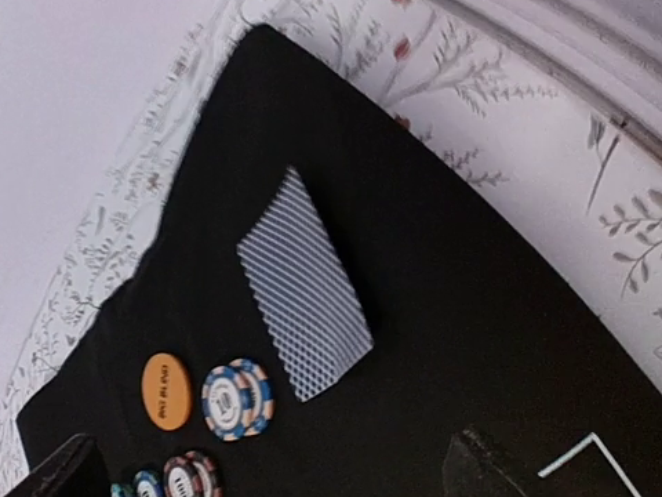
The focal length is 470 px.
Suppose the image is rotated 180 degrees. Which of the chip @ (182, 485) or the orange button @ (164, 377) would end up nearer the top edge? The chip.
Which side edge, right or left, would the orange button @ (164, 377) leave the frame through if it took the shortest horizontal path out? Left.
